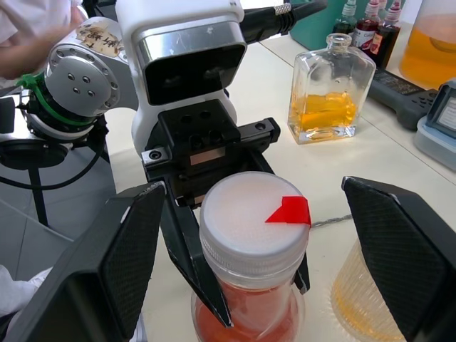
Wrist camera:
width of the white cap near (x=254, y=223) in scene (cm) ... 3.9
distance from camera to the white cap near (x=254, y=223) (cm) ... 9.9
